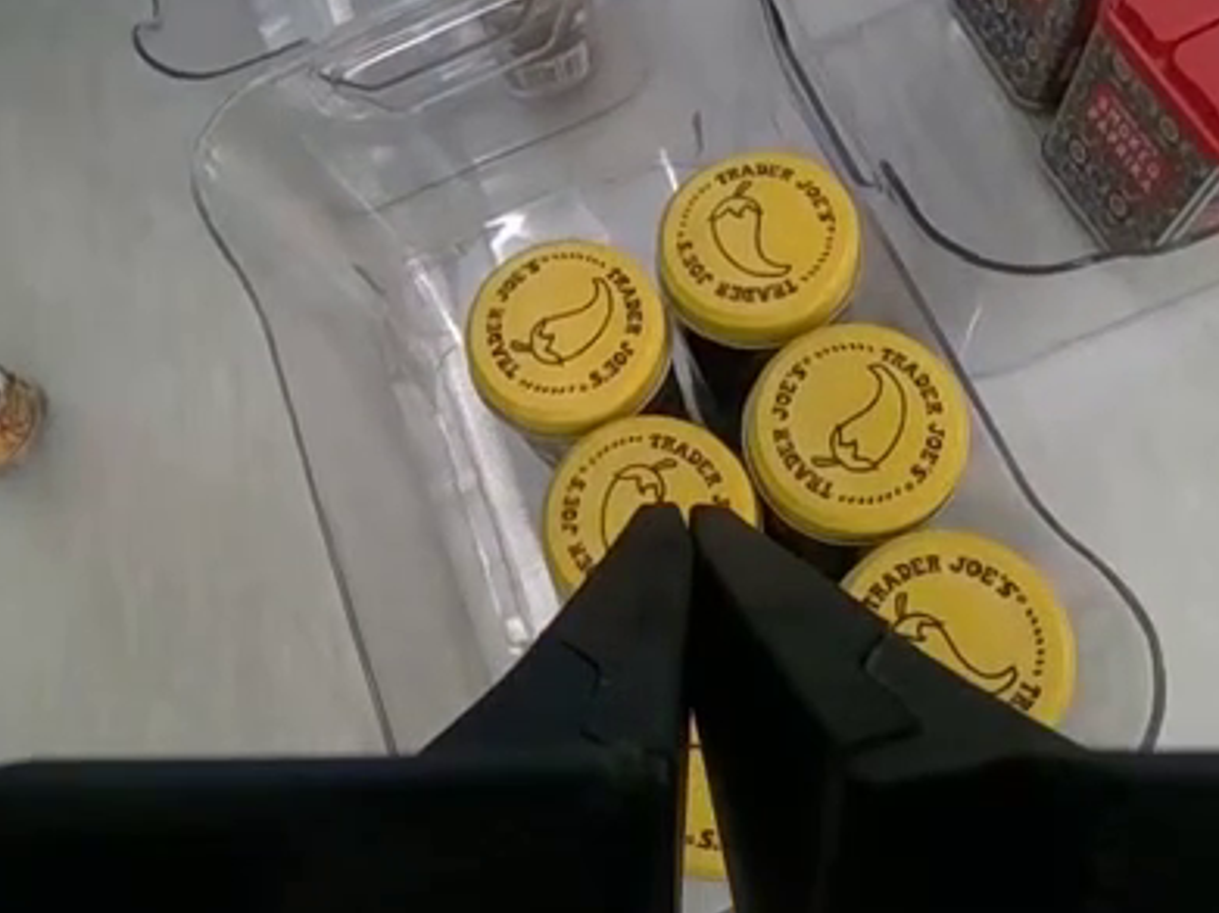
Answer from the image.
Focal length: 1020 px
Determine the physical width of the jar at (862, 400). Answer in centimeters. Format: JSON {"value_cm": 5.2}
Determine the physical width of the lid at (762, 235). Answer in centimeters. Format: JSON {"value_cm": 4.8}
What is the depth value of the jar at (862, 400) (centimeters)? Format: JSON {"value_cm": 23.0}
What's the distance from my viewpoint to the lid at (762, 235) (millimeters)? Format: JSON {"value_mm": 247}
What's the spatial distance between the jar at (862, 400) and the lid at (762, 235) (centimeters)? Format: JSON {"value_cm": 4.8}
